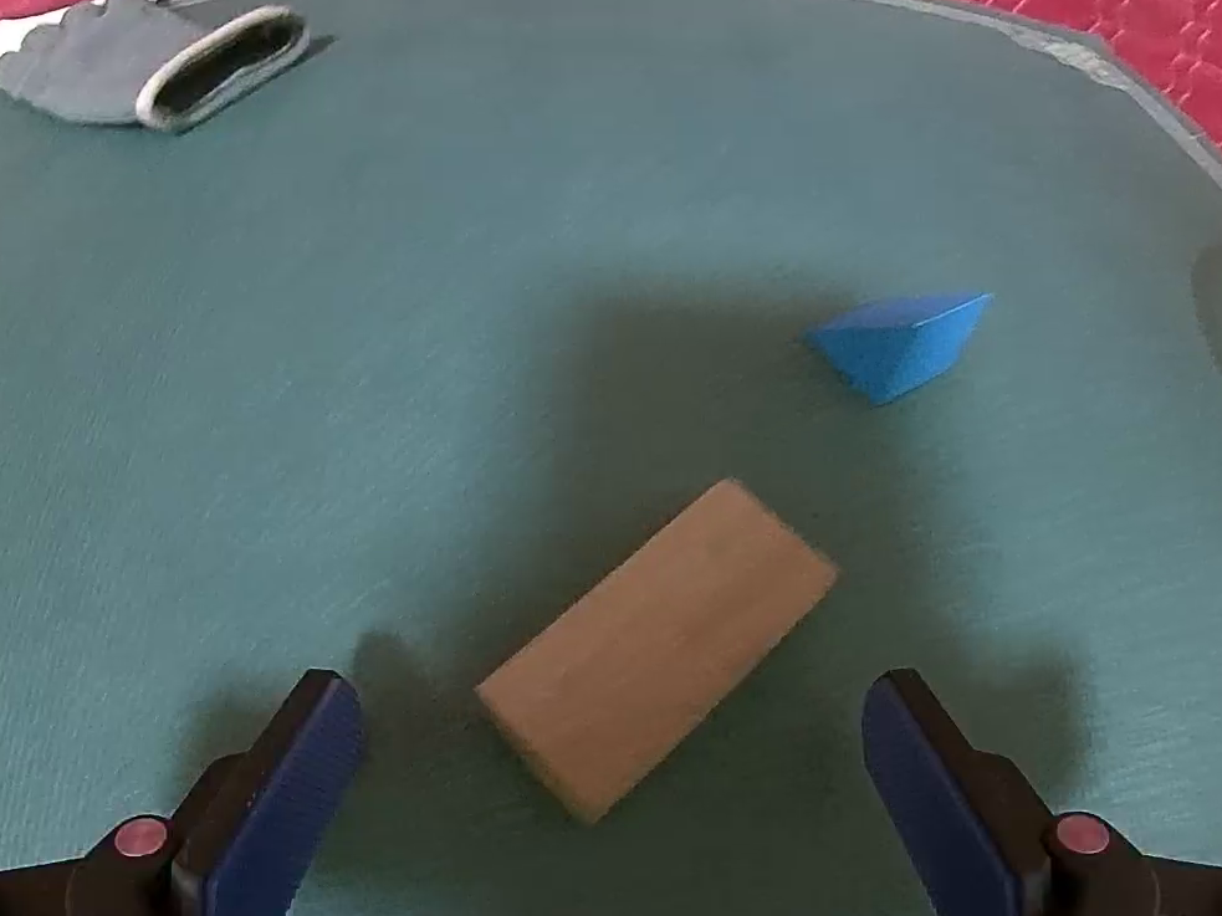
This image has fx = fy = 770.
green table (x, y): (138, 403)
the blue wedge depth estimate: 15.8 centimetres
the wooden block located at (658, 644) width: 2.7 centimetres
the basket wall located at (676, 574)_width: no basket wall visible
